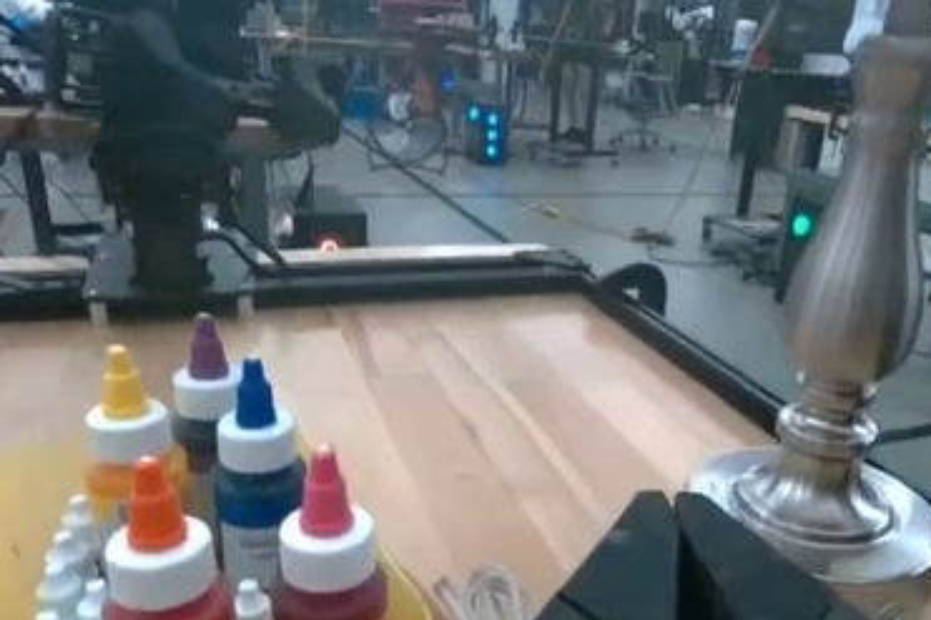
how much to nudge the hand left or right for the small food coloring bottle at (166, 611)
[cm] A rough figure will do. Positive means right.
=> -13
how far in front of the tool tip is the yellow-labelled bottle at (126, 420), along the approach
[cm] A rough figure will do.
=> 18
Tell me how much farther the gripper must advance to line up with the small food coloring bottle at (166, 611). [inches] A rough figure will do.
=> 4
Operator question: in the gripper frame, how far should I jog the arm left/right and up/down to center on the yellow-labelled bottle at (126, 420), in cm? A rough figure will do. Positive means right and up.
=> -18, -5
